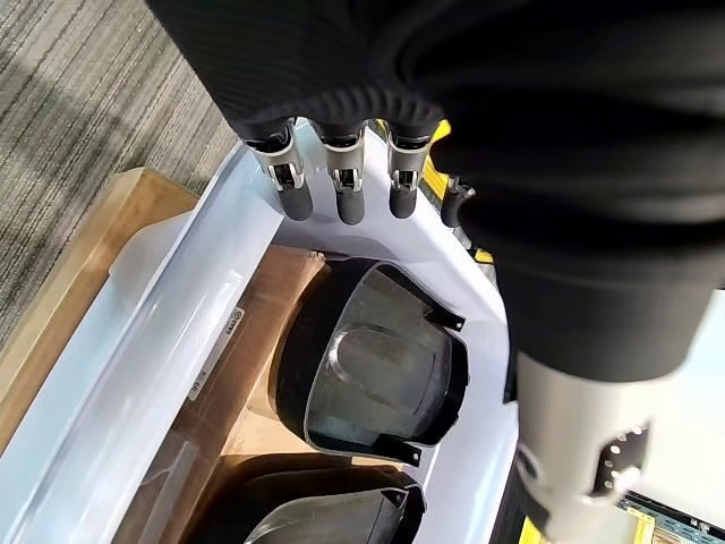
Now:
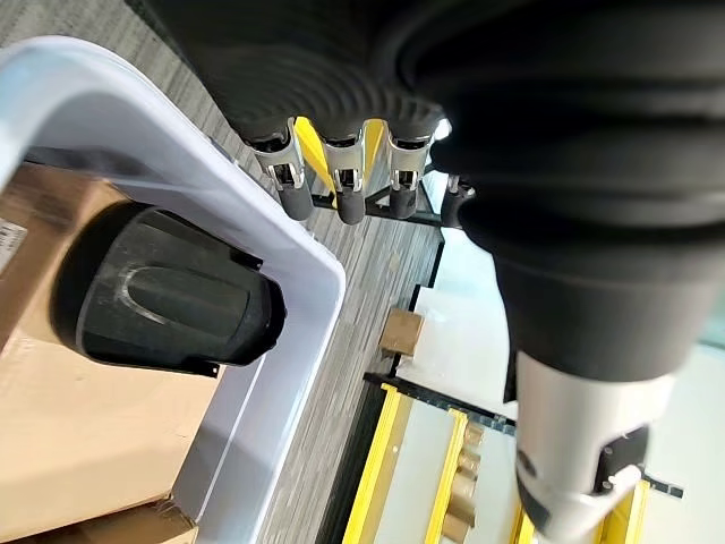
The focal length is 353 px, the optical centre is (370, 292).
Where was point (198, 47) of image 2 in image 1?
on the gripper
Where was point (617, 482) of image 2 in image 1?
on the gripper
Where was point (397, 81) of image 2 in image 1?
on the gripper
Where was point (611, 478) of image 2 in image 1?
on the gripper
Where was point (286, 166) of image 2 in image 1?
on the gripper
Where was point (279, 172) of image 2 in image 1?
on the gripper
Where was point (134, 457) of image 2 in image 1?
out of view
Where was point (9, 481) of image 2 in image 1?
out of view
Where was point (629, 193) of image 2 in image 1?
on the gripper
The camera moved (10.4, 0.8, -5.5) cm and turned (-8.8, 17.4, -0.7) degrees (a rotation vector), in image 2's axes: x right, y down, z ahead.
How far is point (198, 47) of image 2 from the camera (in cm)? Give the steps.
Match in image 1: it moves with the camera, so can't triangulate
Estimated depth ≈ 7.0 cm
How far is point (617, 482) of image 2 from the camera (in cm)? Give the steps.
Match in image 1: it moves with the camera, so can't triangulate
Estimated depth ≈ 7.0 cm
